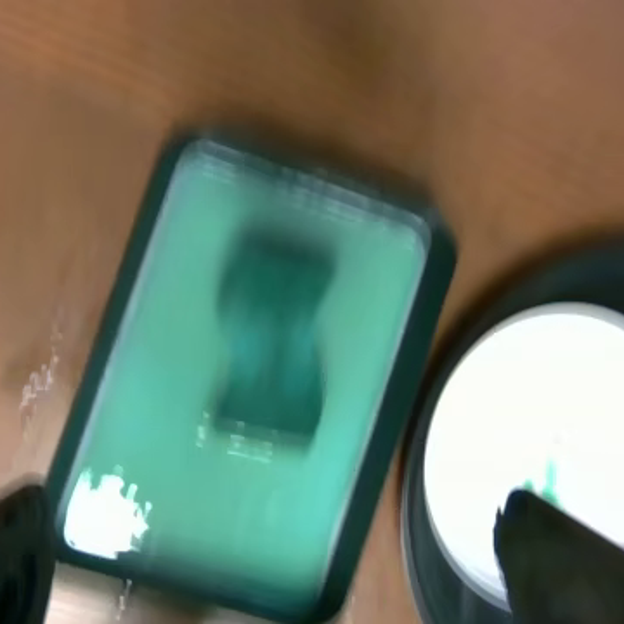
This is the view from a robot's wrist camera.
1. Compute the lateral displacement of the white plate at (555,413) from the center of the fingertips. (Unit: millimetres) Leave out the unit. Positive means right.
190
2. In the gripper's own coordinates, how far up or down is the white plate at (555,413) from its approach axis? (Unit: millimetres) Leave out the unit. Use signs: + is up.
-157
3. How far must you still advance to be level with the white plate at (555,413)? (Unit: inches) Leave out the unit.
9.5
